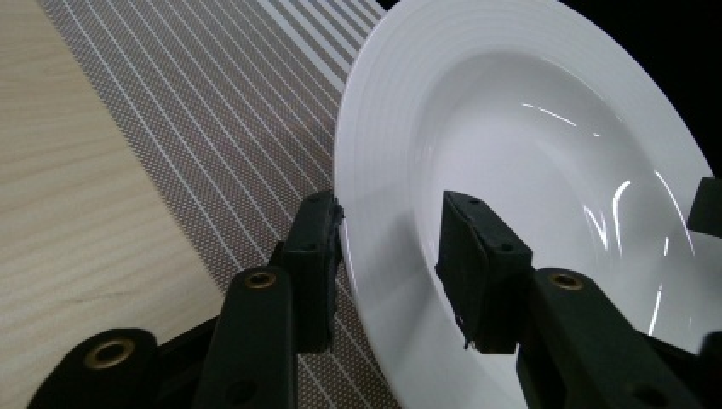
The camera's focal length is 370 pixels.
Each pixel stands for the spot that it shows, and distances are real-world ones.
[request] Calculate the distance from the spot at [225, 287] to the spot at [366, 109].
[reply] 10.7 centimetres
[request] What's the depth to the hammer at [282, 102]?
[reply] There isn't a hammer in this view.
[request] Give the pixel coordinates of a plate.
[reply] [527, 145]
